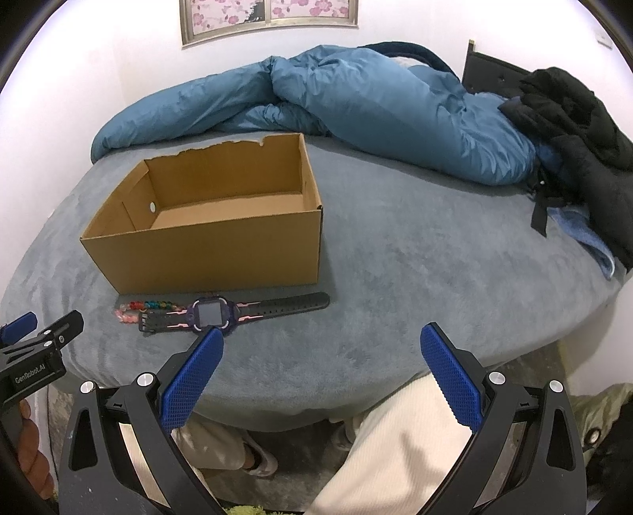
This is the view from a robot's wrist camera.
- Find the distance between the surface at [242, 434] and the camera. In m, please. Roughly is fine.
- 0.48 meters.
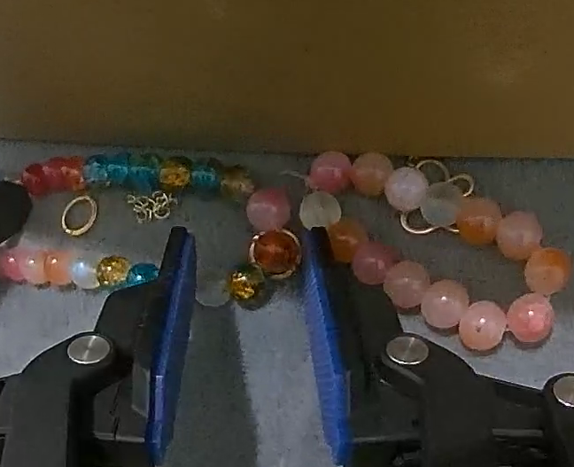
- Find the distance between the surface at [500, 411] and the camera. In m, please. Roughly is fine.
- 0.07 meters.
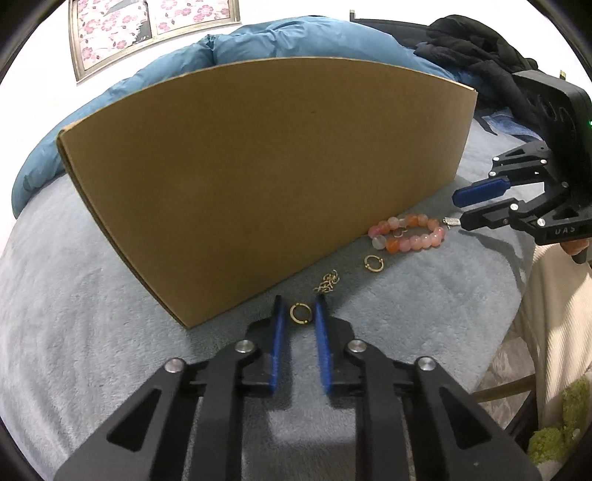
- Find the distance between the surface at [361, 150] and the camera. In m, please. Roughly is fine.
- 0.10 meters.
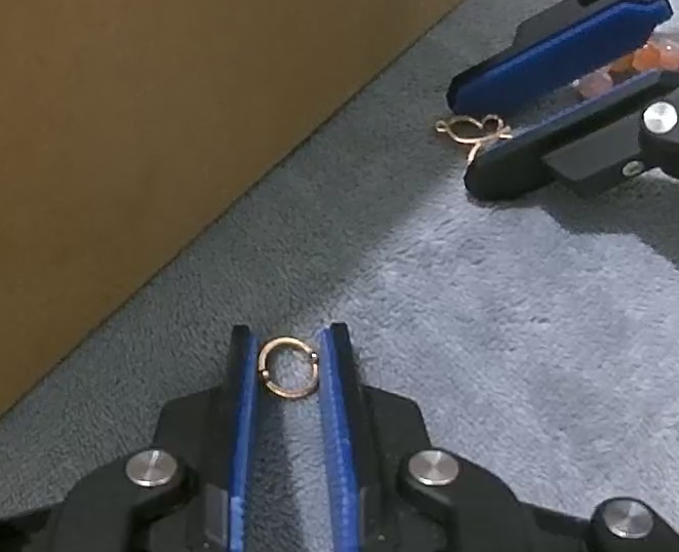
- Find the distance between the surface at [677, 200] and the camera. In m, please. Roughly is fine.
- 0.14 meters.
